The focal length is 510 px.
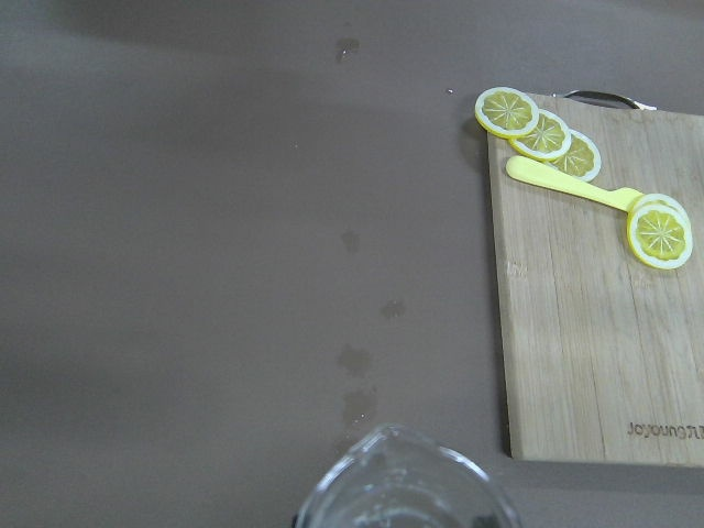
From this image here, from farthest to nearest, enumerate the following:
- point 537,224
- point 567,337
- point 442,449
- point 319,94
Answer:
point 319,94 > point 537,224 > point 567,337 > point 442,449

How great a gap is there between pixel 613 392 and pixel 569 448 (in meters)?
0.058

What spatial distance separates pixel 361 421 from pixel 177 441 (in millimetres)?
127

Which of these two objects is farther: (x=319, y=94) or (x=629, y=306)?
(x=319, y=94)

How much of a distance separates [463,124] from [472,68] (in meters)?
0.072

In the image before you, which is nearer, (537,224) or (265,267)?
(265,267)

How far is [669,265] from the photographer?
1.397ft

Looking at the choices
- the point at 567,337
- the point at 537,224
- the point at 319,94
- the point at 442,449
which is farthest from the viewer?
the point at 319,94

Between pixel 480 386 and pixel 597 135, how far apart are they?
266 millimetres

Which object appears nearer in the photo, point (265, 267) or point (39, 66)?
point (265, 267)

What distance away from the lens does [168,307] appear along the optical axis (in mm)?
378

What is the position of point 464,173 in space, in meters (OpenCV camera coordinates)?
(0.101, -0.081, 0.461)

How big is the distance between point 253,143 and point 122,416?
0.239 metres

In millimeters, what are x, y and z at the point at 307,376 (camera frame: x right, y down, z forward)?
(-34, 84, 373)

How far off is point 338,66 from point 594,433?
0.383m

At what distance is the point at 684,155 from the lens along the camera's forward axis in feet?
1.581

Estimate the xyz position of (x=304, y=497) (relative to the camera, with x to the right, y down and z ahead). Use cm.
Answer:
(-3.3, 15.8, 34.3)

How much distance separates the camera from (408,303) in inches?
15.98

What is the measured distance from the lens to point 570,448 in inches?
14.29

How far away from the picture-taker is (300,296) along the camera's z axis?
396 millimetres

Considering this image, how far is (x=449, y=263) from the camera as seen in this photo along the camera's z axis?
1.392 ft

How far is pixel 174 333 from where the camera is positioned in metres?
0.371

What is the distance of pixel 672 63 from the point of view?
55.3 centimetres
